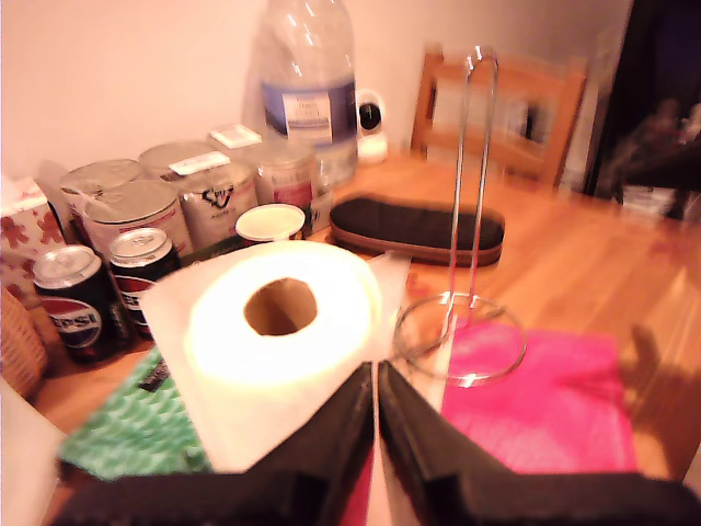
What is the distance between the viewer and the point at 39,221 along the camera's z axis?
0.57 meters

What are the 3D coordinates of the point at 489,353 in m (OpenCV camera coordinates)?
(0.136, 0.088, 0.515)

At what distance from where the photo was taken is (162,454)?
14.60 inches

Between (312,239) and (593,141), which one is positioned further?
(593,141)

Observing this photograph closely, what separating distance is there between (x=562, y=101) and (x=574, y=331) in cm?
44.4

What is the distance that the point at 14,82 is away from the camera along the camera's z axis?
595 mm

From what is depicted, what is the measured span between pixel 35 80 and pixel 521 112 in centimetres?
74.3

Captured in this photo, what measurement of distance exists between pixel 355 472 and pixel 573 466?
1.213ft

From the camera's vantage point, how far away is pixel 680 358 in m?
0.51

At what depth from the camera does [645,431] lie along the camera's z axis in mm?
434

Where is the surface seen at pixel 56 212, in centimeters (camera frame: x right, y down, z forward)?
(-39.0, -7.3, 64.4)

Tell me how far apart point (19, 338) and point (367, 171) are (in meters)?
0.63

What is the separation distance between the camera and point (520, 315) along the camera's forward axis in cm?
57.1

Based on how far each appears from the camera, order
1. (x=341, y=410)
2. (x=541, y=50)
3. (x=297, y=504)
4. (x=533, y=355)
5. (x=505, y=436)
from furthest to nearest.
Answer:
1. (x=541, y=50)
2. (x=533, y=355)
3. (x=505, y=436)
4. (x=341, y=410)
5. (x=297, y=504)

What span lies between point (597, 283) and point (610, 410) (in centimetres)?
22.0

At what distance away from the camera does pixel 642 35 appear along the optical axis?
45.38 inches

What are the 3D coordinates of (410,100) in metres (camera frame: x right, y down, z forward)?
(0.117, -0.378, 1.113)

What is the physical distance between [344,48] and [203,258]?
394mm

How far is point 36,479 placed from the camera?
372mm

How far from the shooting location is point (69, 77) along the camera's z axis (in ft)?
2.08

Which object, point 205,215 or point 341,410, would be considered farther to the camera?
point 205,215

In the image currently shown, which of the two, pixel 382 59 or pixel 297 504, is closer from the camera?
pixel 297 504

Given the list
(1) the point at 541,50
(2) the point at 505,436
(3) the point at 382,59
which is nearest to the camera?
(2) the point at 505,436
